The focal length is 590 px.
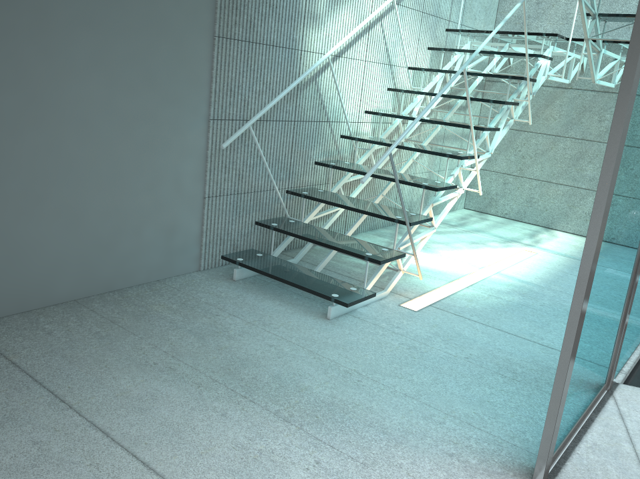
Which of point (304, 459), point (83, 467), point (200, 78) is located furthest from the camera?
point (200, 78)

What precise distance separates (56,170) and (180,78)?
73cm

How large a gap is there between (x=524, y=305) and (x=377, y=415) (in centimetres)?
154

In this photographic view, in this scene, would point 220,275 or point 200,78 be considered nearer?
point 200,78

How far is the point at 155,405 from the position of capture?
192 cm

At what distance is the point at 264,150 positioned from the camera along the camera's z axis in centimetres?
334

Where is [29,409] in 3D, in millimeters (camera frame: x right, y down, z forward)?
(-882, 518, 1822)

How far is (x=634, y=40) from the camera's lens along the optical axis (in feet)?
4.60

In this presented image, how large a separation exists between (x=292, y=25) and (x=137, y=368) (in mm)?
2065

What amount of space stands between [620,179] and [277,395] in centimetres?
128

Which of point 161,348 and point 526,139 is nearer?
point 161,348

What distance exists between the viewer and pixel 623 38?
464cm

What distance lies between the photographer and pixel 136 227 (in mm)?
2808

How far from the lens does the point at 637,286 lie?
2337 millimetres

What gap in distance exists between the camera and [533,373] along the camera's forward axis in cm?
243

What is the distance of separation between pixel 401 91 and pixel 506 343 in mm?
1926

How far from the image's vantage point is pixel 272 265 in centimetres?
306

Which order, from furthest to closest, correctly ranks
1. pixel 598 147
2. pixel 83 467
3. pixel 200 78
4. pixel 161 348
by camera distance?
pixel 598 147, pixel 200 78, pixel 161 348, pixel 83 467

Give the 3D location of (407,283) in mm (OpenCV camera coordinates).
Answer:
(495, 248, 3361)

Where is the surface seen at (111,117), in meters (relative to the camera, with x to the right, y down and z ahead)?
(-0.90, -0.53, 2.56)

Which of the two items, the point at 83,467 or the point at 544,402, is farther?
the point at 544,402

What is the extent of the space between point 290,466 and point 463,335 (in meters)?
1.29

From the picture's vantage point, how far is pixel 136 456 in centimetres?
167
